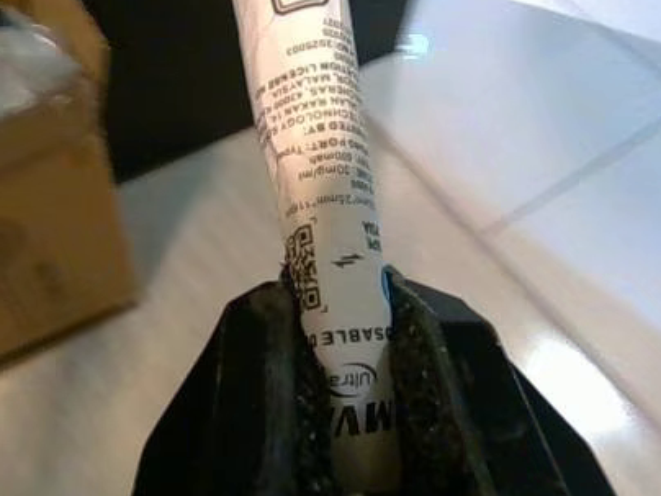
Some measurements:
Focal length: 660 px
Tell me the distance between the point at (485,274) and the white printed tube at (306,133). 865 millimetres
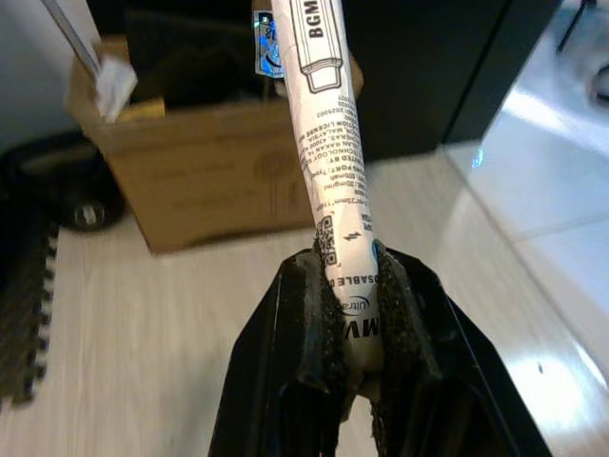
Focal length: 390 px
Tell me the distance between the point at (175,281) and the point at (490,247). 763 millimetres
